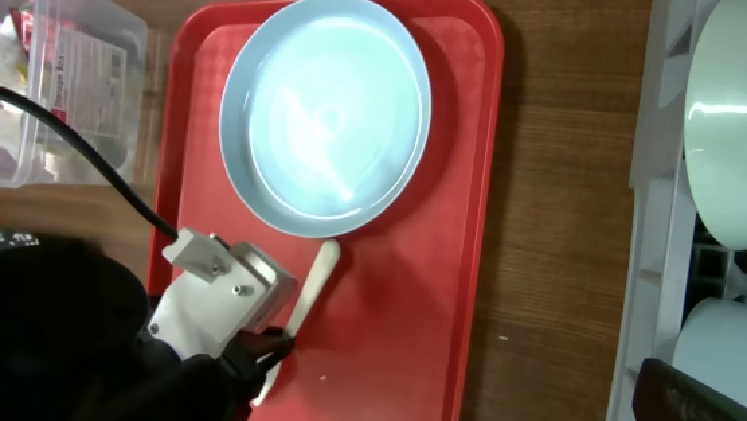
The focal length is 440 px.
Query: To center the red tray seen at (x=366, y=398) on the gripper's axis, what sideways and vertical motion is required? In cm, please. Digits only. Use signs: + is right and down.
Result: -4.7, 19.2
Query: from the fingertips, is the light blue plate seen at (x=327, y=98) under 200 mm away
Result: no
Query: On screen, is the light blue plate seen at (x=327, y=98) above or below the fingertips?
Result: above
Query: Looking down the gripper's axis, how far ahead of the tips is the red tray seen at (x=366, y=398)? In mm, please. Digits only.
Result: 173
